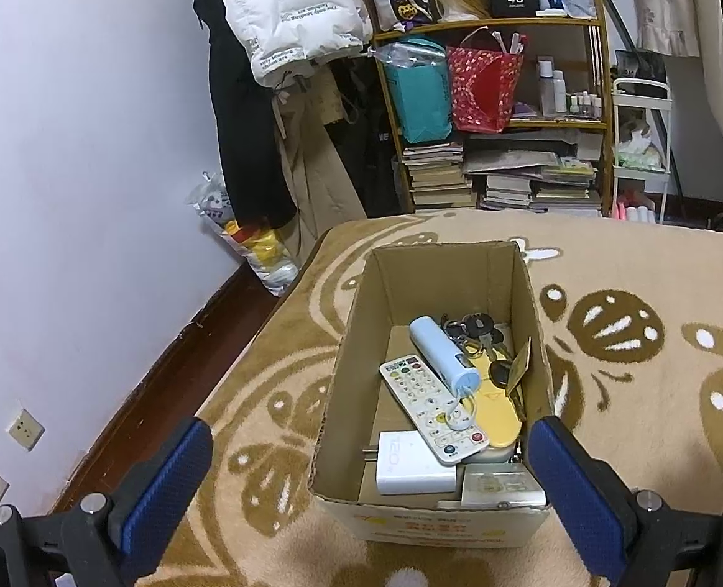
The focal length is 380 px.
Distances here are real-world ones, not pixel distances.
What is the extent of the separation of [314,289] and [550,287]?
0.335 metres

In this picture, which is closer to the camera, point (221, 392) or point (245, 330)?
point (221, 392)

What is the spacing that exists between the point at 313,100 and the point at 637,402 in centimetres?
111.8

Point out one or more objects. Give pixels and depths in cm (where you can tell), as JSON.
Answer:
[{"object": "shelf", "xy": [557, 124], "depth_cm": 96.0}, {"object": "white charger", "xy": [413, 463], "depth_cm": 27.6}, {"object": "wall", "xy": [34, 184]}, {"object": "small white box", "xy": [500, 489], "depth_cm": 19.4}, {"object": "white cart", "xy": [640, 152], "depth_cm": 90.2}, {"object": "white remote", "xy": [431, 408], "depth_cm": 30.3}]

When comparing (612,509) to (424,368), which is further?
(424,368)

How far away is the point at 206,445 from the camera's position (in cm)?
9.8

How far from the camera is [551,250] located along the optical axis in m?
0.489

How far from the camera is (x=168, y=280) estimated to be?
3.685ft

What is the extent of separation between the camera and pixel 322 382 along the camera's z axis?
42.4cm

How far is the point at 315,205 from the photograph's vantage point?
1249 mm

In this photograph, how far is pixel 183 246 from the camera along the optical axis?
115.9 centimetres

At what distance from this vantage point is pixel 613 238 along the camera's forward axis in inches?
19.03

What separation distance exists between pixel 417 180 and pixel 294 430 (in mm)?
1009

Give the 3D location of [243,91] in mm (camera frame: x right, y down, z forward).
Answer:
(-336, -576, 950)

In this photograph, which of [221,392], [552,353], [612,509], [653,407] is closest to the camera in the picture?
[612,509]

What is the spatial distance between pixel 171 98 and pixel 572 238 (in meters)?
1.181

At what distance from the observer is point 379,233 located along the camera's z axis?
26.12 inches

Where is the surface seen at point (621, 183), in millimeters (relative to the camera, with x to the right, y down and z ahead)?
(909, -399, 1088)
